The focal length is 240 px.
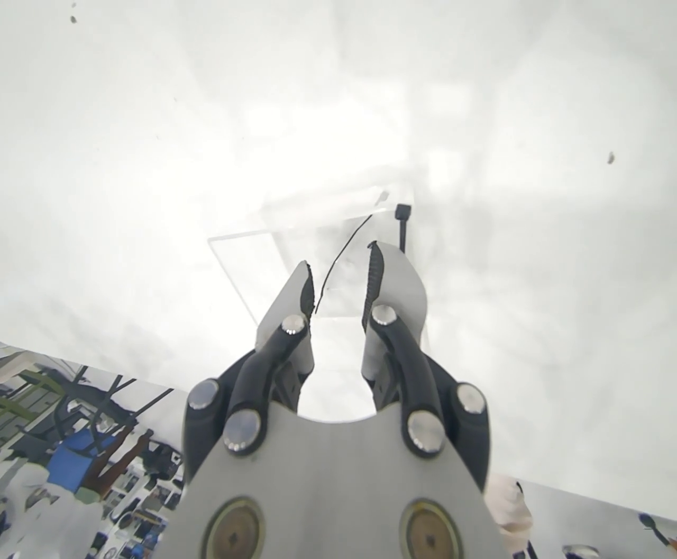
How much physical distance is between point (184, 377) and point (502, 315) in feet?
1.225

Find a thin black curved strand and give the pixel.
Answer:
(338,255)

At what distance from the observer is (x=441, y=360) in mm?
169

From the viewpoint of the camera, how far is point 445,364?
170mm

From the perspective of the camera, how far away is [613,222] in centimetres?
10.0

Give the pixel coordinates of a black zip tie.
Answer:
(401, 222)

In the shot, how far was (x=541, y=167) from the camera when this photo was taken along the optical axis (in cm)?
9.6

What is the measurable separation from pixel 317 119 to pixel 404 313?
0.094 metres

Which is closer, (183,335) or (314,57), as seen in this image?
(314,57)

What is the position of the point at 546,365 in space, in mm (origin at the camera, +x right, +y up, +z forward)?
(120, -65, 147)

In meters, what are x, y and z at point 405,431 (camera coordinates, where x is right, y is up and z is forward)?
(0.012, -0.040, 0.056)

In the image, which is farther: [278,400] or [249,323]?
[249,323]

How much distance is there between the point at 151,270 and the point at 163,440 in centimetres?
486.8

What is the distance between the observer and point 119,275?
0.217 m

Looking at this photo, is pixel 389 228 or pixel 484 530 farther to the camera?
pixel 389 228

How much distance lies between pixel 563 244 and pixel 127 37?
0.725ft

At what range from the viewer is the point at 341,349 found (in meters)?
0.194

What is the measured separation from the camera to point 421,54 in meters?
0.087

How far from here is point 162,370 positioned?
0.316 meters
